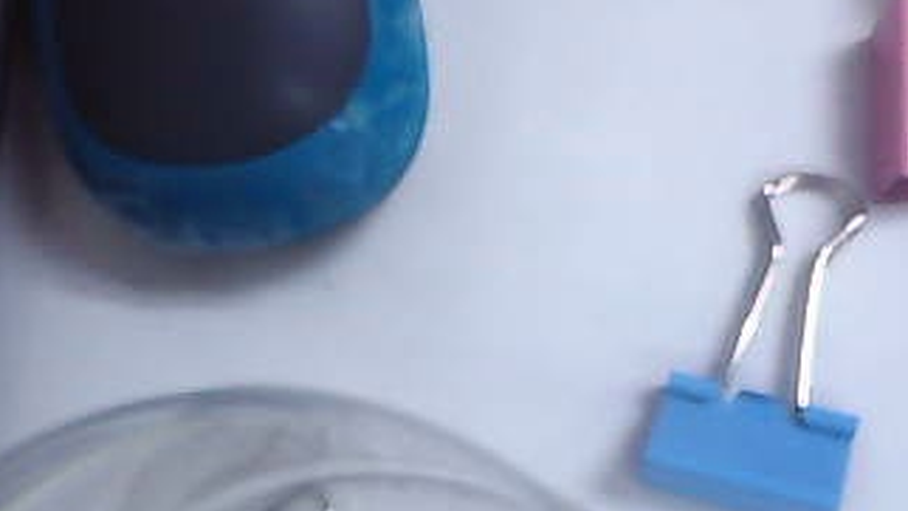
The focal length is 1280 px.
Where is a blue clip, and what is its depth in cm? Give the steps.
Pixel: (748, 453)
Edges: (732, 509), (829, 179)
Size in the image = √((829 − 732)² + (509 − 179)²) = 344 px
True size ≈ 4.9 cm
Distance from the camera = focal length × true size ÷ size in the image = 1280 × 4.9 ÷ 344 = 18.2 cm
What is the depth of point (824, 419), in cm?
16.8
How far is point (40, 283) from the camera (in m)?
0.20
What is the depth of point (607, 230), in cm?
18.5
